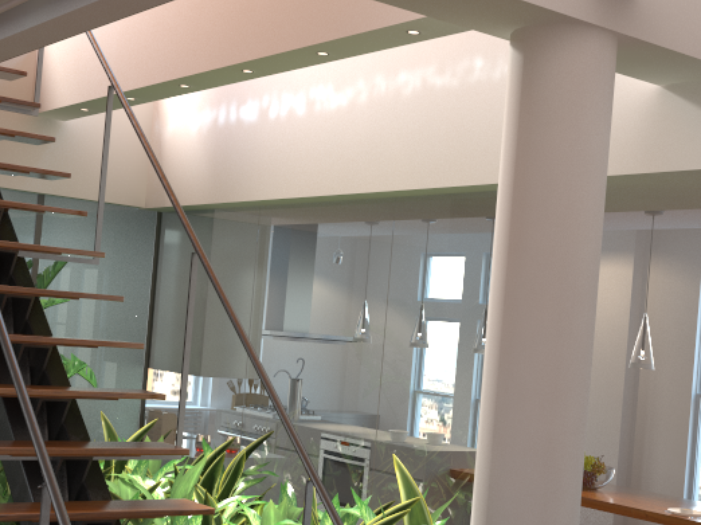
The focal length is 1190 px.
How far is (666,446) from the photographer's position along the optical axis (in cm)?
979

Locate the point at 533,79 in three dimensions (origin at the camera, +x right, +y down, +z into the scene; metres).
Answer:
(0.54, -0.54, 3.54)

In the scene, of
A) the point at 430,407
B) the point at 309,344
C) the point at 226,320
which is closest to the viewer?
the point at 430,407

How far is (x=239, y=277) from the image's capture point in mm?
6666

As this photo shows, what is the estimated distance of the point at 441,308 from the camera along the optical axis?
525 centimetres

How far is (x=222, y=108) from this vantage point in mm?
6705

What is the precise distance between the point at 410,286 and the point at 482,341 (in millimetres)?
564

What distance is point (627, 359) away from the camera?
33.2 feet

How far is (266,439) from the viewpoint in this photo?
6.28 metres

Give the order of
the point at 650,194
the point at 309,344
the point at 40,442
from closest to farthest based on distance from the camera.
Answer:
the point at 40,442 → the point at 650,194 → the point at 309,344

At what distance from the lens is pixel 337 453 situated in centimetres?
576

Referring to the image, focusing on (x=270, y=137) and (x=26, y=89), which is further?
(x=26, y=89)

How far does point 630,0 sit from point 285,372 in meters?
3.17

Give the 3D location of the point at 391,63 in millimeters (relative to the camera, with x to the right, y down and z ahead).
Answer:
(188, -906, 5481)

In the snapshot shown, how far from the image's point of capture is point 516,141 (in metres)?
3.56

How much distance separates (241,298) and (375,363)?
1.29m

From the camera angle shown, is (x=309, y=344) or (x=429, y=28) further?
(x=309, y=344)

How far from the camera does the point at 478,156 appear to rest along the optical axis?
16.2ft

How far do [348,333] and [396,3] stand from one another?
2.57 m

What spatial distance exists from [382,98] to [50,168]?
2.42 m

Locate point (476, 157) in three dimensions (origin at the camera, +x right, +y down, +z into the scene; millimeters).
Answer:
(521, -433, 4942)

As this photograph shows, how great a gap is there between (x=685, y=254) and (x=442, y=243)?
5.16m

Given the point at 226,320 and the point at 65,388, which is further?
the point at 226,320
